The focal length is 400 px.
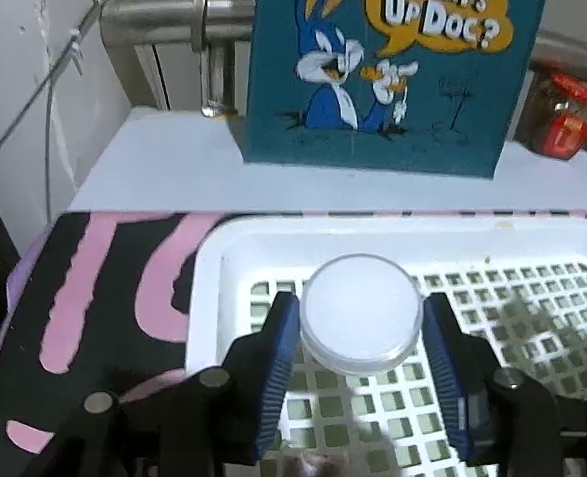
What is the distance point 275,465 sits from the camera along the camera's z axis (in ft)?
0.524

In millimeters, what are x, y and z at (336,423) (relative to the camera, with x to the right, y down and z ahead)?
(18, 89, 176)

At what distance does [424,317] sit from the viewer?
11.5cm

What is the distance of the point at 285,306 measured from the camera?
0.118 metres

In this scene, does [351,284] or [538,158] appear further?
[538,158]

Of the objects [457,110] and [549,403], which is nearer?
[549,403]

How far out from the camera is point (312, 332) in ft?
0.384

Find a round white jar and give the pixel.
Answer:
[362,314]

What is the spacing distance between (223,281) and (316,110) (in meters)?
0.195

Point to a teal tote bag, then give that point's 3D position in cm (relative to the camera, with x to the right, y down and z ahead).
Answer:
(393, 21), at (8.0, -18.4, 29.4)

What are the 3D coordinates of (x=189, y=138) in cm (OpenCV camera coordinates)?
(-10.8, -9.8, 38.6)

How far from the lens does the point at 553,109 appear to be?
38.3cm

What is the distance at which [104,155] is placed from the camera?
0.357 metres

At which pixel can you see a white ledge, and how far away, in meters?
(160, 164), 0.350 meters

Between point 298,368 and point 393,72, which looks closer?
point 298,368

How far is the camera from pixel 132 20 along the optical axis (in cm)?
34.9

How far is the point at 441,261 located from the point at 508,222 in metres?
0.059

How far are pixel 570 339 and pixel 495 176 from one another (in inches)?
8.66

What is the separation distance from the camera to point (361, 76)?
1.064 feet

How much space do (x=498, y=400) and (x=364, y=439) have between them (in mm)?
117
